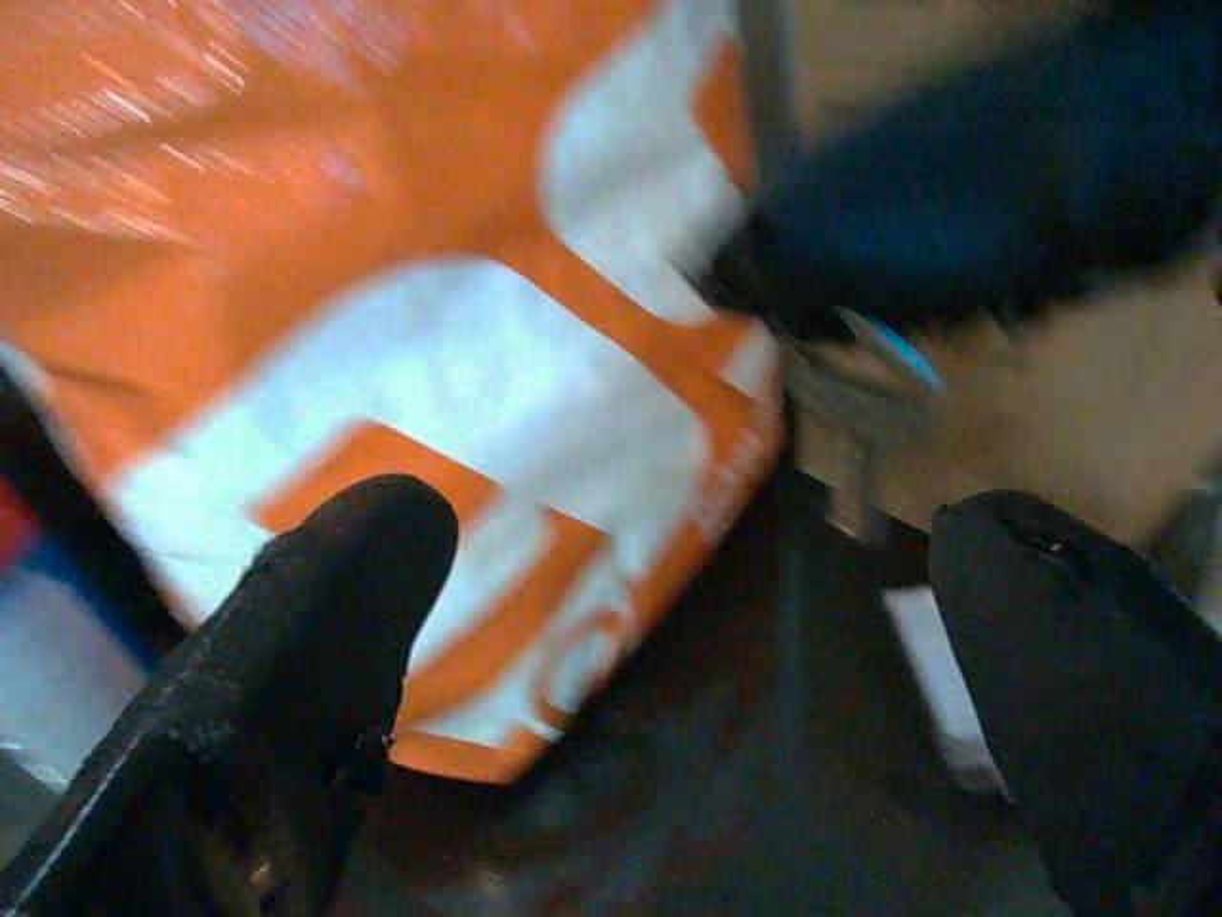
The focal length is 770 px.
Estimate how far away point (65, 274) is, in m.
0.218
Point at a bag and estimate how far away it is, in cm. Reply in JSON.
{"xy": [384, 287], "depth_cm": 24.7}
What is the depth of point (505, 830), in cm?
34.1
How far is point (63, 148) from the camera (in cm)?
20.4
